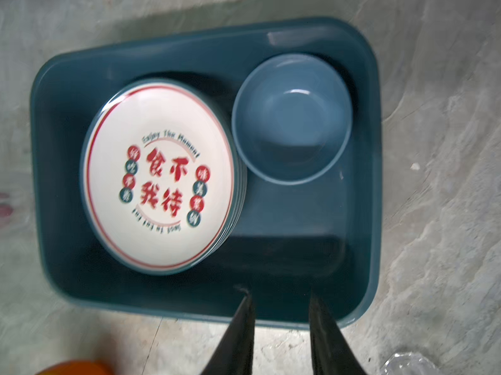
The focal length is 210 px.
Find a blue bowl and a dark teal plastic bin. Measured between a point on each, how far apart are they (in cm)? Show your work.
Blue bowl: at (292, 112), depth ≈ 23.8 cm
Dark teal plastic bin: at (303, 242), depth ≈ 25.0 cm
Offset across the image ≈ 13.9 cm
Depth offset = 25.0 - 23.8 = 1.2 cm
Total distance = sqrt(offset across the image^2 + depth offset^2) = sqrt(13.9^2 + 1.2^2) = 14.0 cm
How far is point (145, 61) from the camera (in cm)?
21.8
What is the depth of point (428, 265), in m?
0.23
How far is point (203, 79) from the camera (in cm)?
24.5
